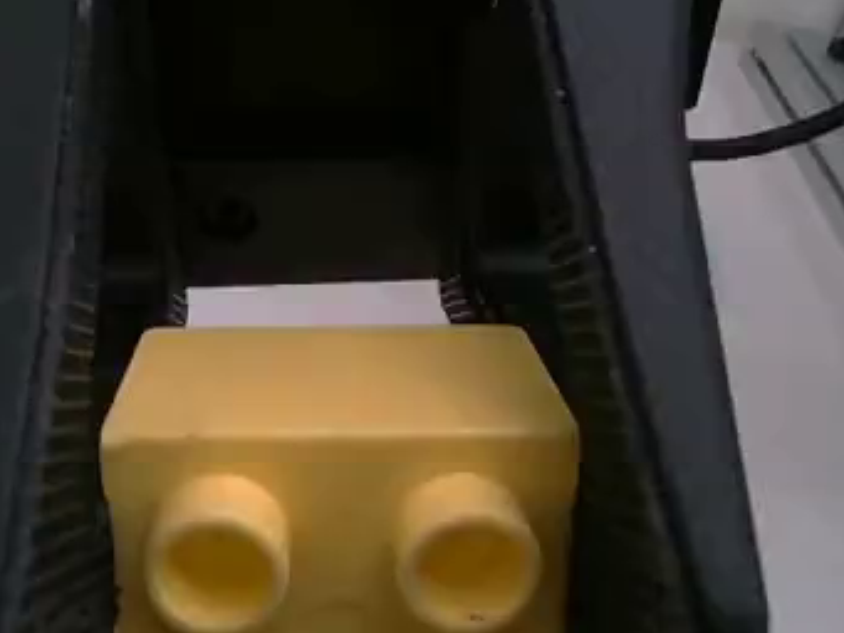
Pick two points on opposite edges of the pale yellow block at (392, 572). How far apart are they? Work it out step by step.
Actual span: about 2.9 cm
Opposite edges: (117, 572), (563, 572)
Span in the image = 563 - 117 = 446 px
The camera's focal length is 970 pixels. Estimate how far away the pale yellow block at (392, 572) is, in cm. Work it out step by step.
Depth = focal length * actual span / span in the image = 970 * 2.9 / 446 = 6.3 cm
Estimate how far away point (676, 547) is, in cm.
4.8
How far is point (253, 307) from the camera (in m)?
0.470
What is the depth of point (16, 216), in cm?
5.8
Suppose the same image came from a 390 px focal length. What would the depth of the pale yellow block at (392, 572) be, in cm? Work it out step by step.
Depth = focal length * actual span / span in the image = 390 * 2.9 / 446 = 2.5 cm
